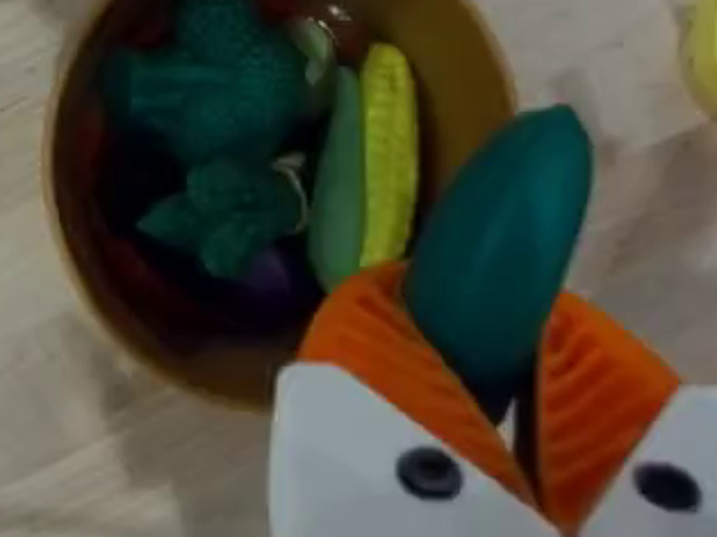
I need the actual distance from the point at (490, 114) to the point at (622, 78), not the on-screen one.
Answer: Roughly 14.2 centimeters
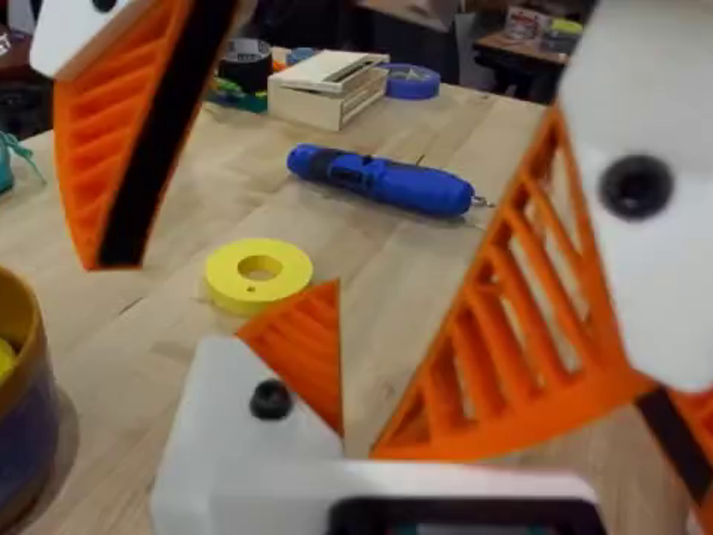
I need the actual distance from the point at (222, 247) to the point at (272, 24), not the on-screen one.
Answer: Roughly 134.5 centimeters
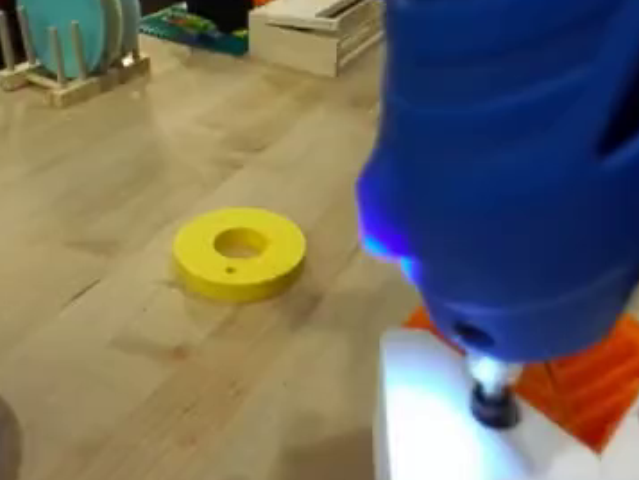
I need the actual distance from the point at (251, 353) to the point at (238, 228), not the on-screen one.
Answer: Roughly 10.9 centimeters
